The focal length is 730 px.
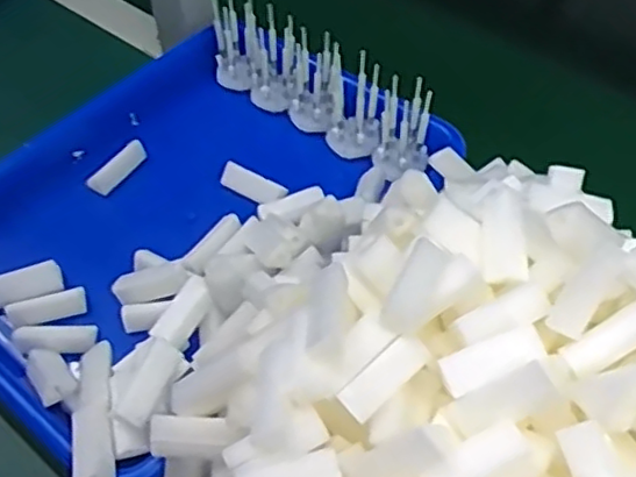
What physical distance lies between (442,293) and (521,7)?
1633 mm

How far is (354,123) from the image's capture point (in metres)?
0.531

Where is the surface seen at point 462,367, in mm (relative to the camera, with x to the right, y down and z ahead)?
(64, 57, 326)

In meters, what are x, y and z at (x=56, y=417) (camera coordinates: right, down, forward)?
(-0.145, 0.099, 0.402)

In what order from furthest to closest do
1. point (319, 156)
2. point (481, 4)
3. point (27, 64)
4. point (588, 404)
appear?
point (481, 4) > point (27, 64) > point (319, 156) > point (588, 404)

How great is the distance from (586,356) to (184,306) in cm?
22.4

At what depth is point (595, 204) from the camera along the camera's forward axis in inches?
16.25

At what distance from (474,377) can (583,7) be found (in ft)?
4.174

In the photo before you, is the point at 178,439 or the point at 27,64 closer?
the point at 178,439

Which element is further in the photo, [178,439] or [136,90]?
[136,90]

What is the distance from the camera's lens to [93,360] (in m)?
0.422

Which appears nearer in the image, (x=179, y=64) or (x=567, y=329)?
(x=567, y=329)

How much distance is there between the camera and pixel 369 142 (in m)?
0.536

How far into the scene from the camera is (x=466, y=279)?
33.4cm

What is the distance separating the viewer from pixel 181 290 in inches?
17.29

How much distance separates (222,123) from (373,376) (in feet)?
1.088

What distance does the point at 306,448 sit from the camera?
12.54 inches

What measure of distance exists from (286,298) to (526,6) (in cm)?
158.9

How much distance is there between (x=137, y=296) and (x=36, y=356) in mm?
69

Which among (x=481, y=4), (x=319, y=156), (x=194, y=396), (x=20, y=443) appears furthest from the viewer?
(x=481, y=4)

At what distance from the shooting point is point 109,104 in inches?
22.08

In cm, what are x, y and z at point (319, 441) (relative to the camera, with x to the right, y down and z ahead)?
(0.0, 8.9, 32.2)

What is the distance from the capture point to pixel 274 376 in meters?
0.324
